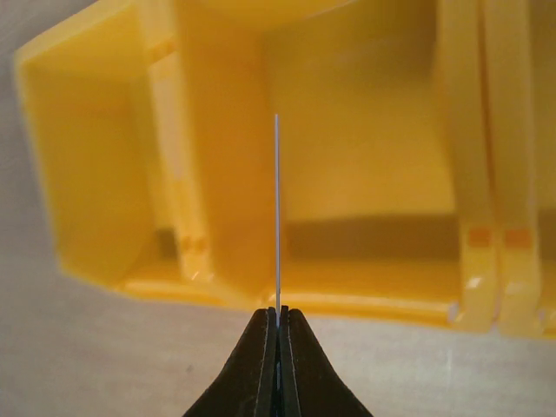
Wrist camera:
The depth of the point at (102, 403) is 368 mm.
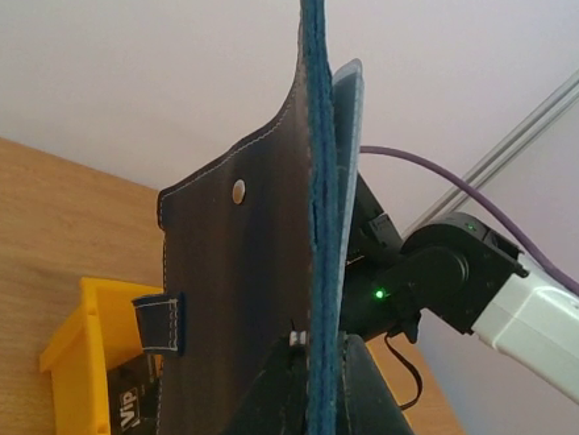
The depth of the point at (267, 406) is 69 mm.
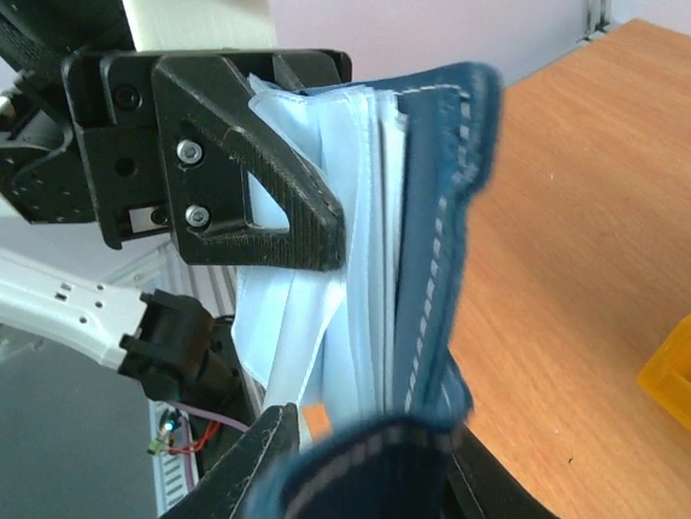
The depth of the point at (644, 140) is 564 mm.
